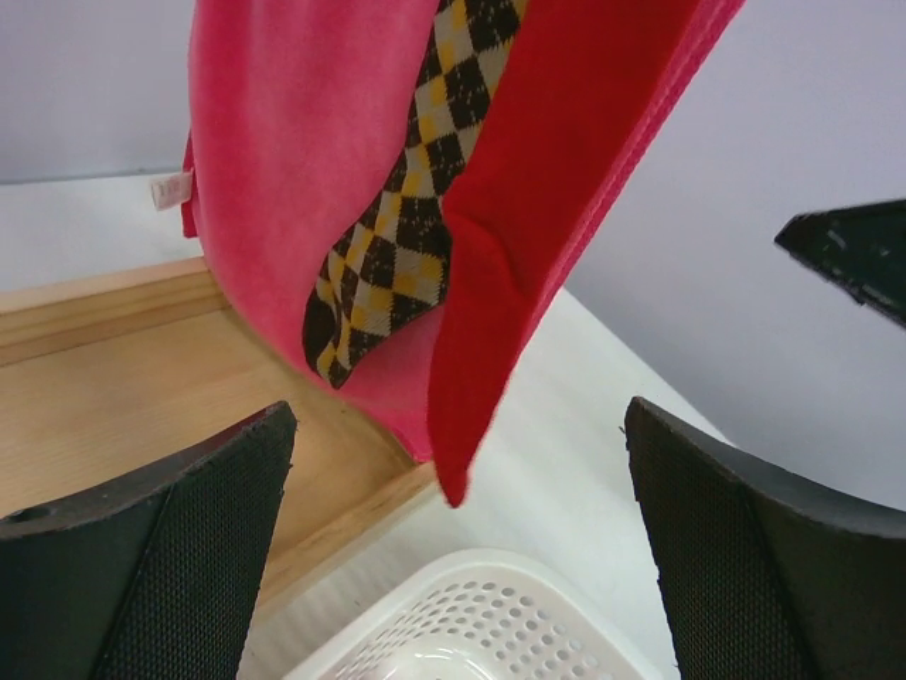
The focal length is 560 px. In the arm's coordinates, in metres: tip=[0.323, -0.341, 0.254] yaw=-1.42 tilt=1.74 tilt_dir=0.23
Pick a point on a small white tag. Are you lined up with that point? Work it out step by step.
Small white tag: pixel (171, 189)
Going straight down, the gripper lands: below the picture
Error right in the picture ~ -0.156 m
Error up in the picture ~ 0.242 m
Picture right, in the arm's axes = (cos(yaw), sin(yaw)) = (cos(-1.42), sin(-1.42)) = (0.150, -0.989)
Picture up, in the arm's axes = (-sin(yaw), cos(yaw)) = (0.989, 0.150)
Move = error right * picture right + error up * picture up = -0.156 * (0.150, -0.989) + 0.242 * (0.989, 0.150) = (0.216, 0.191) m
New position = tip + move = (0.323, -0.341) + (0.216, 0.191) = (0.539, -0.150) m
Length of the move = sqrt(0.216**2 + 0.191**2) = 0.288 m
Lined up (within 0.02 m)? 0.288 >= 0.02, so no
